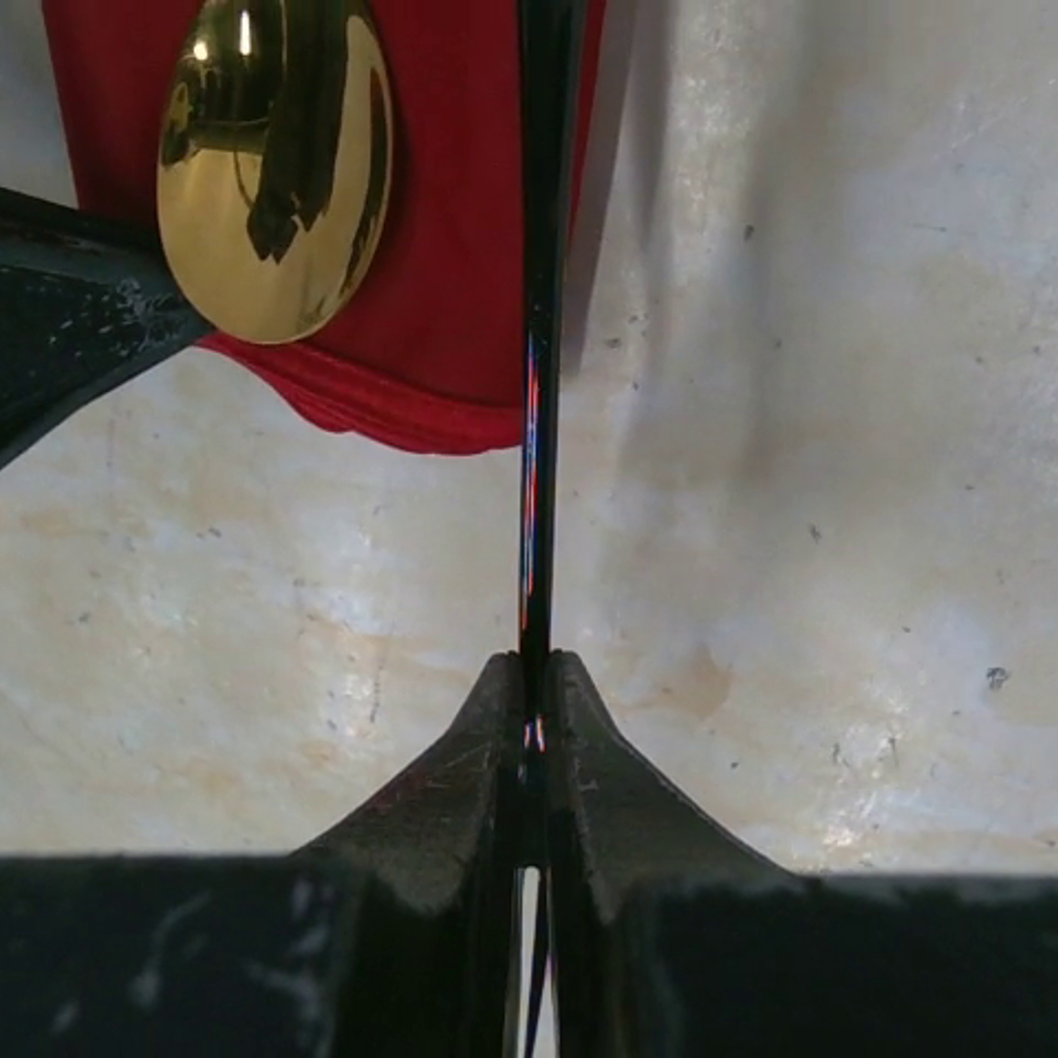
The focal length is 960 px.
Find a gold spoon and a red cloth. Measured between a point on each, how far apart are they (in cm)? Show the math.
Gold spoon: at (281, 120), depth ~ 12.6 cm
Red cloth: at (404, 375), depth ~ 15.4 cm
Difference in the image plane ~ 3.2 cm
Depth difference = 15.4 - 12.6 = 2.8 cm
Distance = sqrt(difference in the image plane**2 + depth difference**2) = sqrt(3.2**2 + 2.8**2) = 4.3 cm
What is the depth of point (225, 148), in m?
0.13
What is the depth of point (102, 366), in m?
0.16
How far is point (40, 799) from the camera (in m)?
0.32
